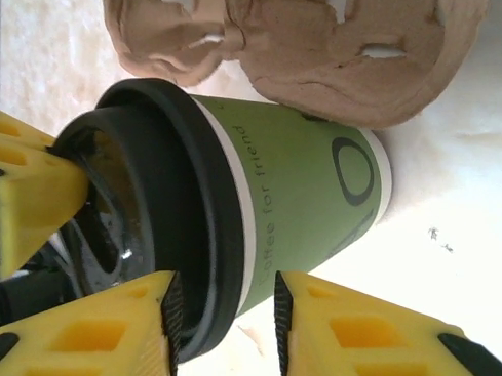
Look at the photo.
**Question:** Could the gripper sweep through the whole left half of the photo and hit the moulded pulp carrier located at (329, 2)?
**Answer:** No

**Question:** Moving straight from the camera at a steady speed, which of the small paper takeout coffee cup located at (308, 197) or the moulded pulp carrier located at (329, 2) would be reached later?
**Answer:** The moulded pulp carrier

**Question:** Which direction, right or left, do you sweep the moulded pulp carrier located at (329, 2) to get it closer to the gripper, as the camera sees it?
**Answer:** Left

